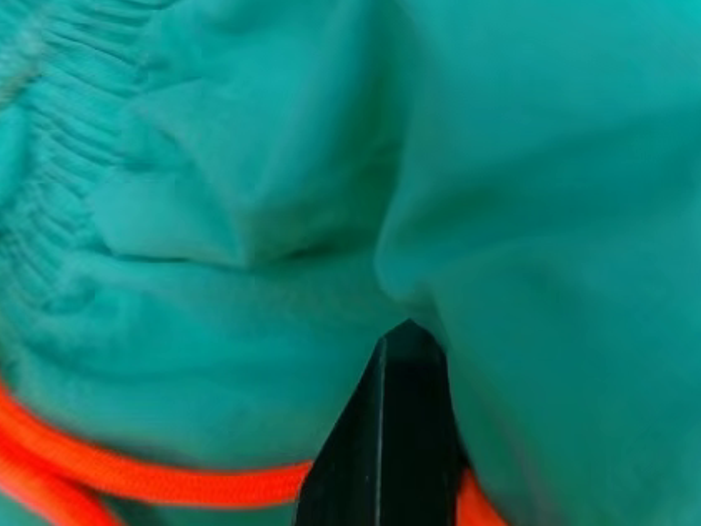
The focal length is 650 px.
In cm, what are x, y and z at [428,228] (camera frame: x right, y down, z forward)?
(0.8, -0.4, 6.9)

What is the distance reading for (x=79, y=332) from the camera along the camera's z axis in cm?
11.4

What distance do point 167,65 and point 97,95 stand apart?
0.017m

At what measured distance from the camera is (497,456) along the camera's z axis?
62 millimetres

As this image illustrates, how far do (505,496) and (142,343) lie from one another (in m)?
0.069

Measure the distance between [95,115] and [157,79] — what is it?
1.5 centimetres

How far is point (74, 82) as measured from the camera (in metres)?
0.118

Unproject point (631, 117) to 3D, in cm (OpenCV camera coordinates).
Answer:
(2.6, -1.3, 5.7)

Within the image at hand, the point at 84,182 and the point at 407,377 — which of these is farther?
the point at 84,182

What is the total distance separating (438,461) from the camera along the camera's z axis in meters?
0.062

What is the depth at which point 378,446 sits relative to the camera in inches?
2.48

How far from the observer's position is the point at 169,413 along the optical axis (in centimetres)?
10.5

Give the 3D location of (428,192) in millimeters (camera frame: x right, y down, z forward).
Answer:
(8, -7, 67)

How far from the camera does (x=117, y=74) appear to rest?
0.114 metres

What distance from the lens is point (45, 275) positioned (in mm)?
119

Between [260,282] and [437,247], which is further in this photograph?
[260,282]

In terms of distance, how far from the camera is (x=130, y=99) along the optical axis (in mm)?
113

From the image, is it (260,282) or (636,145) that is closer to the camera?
(636,145)

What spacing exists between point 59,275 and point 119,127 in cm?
2.8
